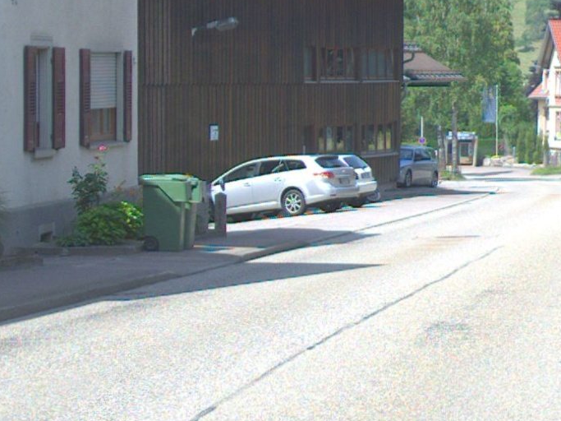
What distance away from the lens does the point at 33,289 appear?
28.5m

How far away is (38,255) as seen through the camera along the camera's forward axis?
3442 centimetres

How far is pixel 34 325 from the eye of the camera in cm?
2510

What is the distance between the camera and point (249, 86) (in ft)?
258

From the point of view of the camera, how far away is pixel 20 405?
16749 millimetres

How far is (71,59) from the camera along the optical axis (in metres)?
41.9

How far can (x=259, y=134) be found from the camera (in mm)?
79350

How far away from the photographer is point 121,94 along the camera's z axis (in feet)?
148

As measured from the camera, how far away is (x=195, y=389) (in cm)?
1778
